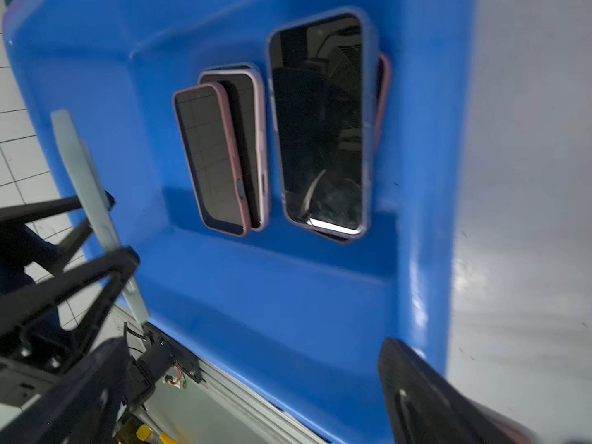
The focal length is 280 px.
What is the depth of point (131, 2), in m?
0.241
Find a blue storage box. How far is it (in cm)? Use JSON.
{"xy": [287, 305], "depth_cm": 26.1}
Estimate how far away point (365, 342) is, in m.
0.208
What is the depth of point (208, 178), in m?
0.302
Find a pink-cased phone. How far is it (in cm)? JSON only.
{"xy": [226, 229], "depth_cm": 31.5}
